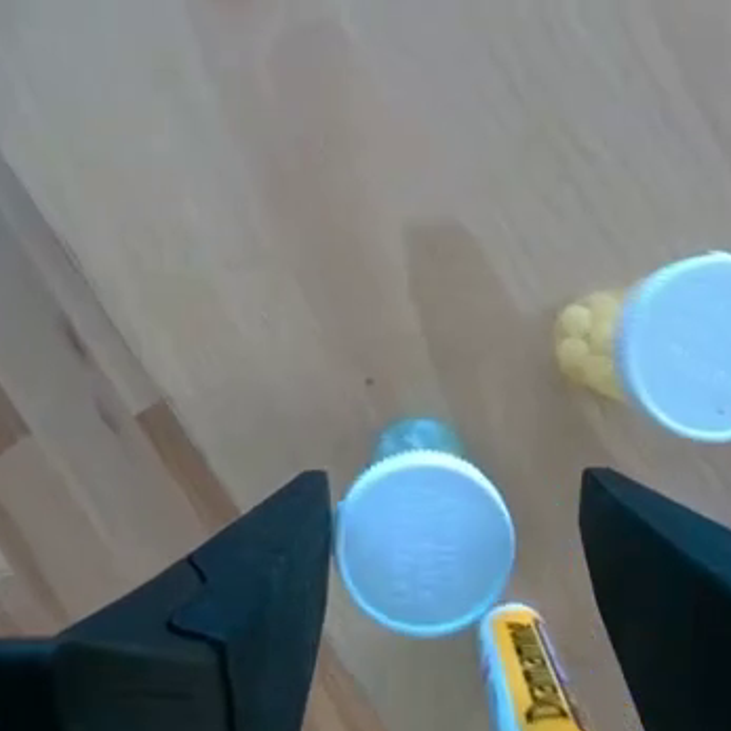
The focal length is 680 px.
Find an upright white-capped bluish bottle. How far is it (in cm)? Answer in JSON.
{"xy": [426, 542], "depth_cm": 9.6}
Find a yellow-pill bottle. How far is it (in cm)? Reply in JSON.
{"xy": [715, 346], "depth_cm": 9.5}
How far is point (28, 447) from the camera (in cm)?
31.0
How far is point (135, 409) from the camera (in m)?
0.309
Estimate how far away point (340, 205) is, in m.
0.154
